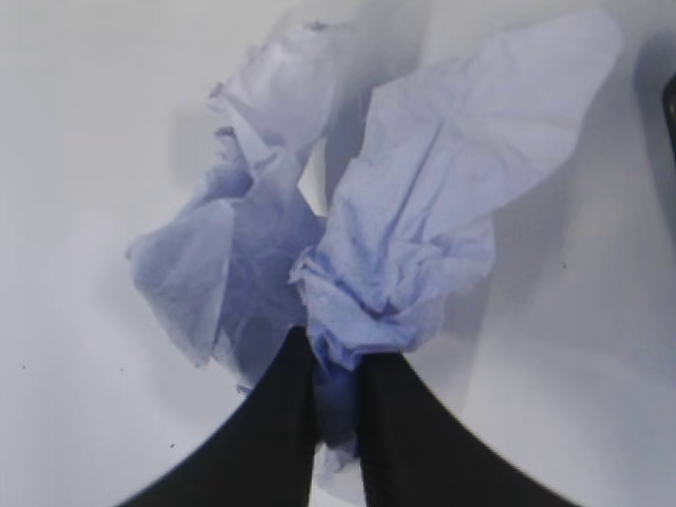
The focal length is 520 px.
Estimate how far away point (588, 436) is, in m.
0.137
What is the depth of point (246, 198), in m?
0.113
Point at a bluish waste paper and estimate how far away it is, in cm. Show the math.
Location: (466, 132)
Edge pixels: (236, 73), (494, 253)
Size in the image = sqrt((494 - 236)**2 + (253 - 73)**2) = 315 px
Physical size ~ 6.9 cm
Depth = focal length * physical size / size in the image = 520 * 6.9 / 315 = 11.4 cm
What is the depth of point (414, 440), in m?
0.074
